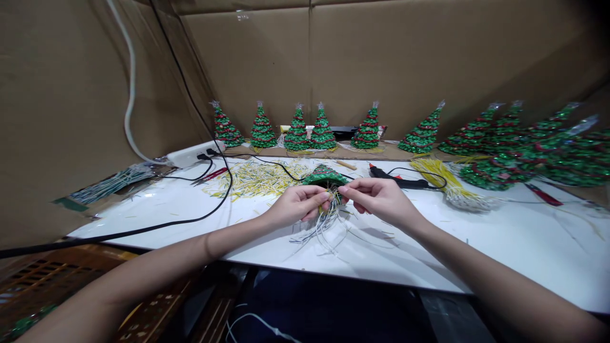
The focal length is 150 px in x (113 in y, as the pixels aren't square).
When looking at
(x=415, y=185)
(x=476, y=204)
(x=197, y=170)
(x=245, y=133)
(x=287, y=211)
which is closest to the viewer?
(x=287, y=211)

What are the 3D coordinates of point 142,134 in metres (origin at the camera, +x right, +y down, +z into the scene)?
(-0.392, -0.122, 0.363)

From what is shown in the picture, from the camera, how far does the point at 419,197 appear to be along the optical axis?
0.343m

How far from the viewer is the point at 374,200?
19.2 centimetres

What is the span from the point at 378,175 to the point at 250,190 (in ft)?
1.075

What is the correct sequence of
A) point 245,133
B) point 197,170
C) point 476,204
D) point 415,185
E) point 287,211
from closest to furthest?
point 287,211 < point 476,204 < point 415,185 < point 197,170 < point 245,133

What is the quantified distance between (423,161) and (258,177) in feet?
1.582

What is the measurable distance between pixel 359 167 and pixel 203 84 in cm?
63.1

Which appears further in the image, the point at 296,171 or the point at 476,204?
the point at 296,171

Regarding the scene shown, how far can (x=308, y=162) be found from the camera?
48.5 centimetres

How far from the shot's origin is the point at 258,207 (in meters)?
0.322

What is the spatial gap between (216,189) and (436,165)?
1.955ft

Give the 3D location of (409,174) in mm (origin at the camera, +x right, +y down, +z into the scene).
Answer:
(295, 9, 413)

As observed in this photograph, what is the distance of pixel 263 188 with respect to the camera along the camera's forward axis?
36.8cm

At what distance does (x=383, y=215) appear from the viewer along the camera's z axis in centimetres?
18.6

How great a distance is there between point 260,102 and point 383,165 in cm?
47.2

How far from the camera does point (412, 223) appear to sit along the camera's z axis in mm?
177

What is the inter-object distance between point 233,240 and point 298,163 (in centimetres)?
33.3

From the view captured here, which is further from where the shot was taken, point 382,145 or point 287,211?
point 382,145

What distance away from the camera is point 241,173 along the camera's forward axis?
0.431 meters

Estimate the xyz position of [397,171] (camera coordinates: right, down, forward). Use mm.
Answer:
(266, -4, 421)

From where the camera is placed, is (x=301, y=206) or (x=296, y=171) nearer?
(x=301, y=206)

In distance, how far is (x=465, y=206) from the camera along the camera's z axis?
288mm
